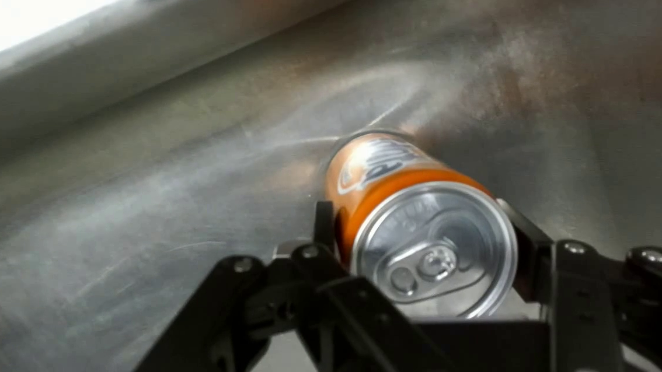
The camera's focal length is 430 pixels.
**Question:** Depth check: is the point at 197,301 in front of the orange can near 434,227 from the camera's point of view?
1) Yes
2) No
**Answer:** 1) Yes

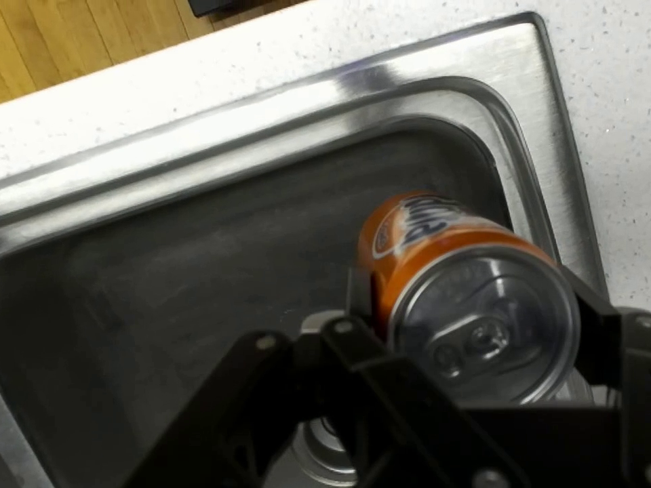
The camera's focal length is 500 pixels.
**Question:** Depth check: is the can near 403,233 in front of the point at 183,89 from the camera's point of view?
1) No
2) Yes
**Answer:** 2) Yes

